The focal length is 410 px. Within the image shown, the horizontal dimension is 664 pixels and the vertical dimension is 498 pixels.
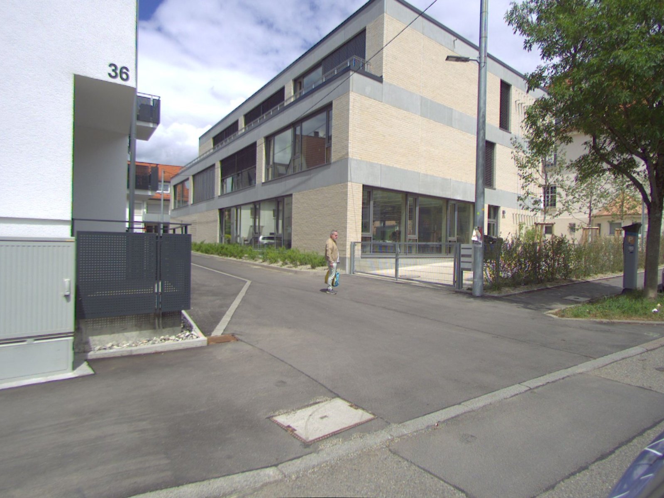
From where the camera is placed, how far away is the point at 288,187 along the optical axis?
21.1m

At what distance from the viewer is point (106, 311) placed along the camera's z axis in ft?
16.5

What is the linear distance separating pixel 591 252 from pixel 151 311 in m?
15.9

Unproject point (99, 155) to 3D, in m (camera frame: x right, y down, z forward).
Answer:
(-4.04, -1.56, 7.08)

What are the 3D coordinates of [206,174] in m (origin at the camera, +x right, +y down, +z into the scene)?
(-10.74, -6.15, 34.86)

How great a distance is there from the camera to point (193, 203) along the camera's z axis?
123 feet

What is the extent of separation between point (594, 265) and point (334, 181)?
34.7 ft

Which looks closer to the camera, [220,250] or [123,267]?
[123,267]

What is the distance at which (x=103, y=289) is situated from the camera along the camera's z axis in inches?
212

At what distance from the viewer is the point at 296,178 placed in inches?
802

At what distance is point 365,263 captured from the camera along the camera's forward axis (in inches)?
678

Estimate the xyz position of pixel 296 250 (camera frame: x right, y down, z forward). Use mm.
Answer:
(-1513, 77, 17345)

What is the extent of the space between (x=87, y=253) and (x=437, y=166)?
18.0 m

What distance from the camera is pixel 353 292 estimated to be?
11087 mm

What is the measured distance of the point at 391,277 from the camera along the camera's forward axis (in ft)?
48.5

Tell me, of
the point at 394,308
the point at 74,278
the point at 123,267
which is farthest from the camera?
the point at 394,308

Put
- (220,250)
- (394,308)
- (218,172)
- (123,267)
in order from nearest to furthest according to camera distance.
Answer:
(123,267), (394,308), (220,250), (218,172)

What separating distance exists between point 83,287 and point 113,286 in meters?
0.32

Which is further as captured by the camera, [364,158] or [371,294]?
[364,158]

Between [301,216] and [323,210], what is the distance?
199 cm

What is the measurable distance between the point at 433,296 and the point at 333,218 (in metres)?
7.80

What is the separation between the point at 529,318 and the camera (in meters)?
7.95

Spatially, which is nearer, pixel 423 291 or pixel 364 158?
pixel 423 291
